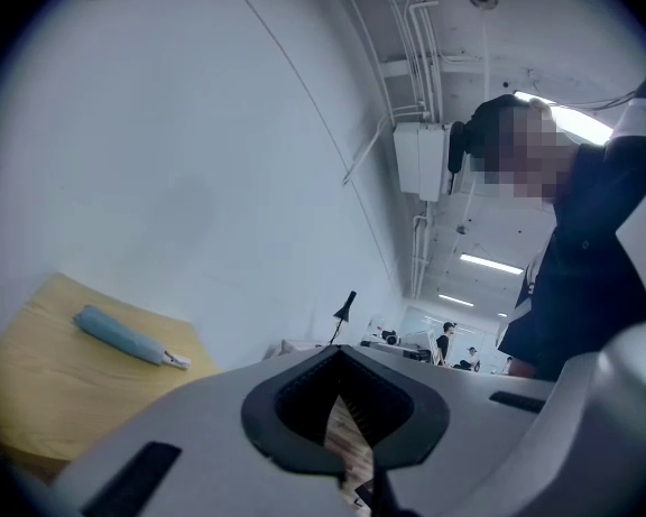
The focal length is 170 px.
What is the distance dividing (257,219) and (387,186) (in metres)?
1.855

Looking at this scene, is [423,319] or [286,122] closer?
[286,122]

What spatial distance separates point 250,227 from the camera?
78.6cm

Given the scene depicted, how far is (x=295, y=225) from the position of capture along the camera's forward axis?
1.012 metres

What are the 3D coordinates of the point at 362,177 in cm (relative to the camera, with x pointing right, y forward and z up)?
(38.3, 154.4, 80.0)

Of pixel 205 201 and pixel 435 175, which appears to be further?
pixel 435 175

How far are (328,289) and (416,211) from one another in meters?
2.678

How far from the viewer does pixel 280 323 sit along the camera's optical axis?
107.4cm

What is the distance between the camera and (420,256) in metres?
3.763

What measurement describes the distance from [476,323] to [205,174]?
8.079 m

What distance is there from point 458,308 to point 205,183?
781.2cm

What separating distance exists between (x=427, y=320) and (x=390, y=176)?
6.070m

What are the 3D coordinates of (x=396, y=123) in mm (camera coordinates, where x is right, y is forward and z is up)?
(851, 1604, 1631)

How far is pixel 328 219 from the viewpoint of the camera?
1.260 metres

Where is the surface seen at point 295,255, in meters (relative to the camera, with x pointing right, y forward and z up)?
(-0.174, 1.063, 0.021)

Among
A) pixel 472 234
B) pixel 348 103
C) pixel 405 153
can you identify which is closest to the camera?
pixel 348 103

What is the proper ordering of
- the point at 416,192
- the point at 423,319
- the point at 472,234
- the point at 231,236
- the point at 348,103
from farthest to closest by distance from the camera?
the point at 423,319, the point at 472,234, the point at 416,192, the point at 348,103, the point at 231,236

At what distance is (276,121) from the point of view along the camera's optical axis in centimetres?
71.7

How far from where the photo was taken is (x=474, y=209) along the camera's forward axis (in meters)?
2.229

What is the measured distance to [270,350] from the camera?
3.436ft

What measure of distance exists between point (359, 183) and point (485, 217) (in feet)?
8.709

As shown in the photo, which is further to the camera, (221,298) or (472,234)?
(472,234)

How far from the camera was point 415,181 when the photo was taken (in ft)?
6.617
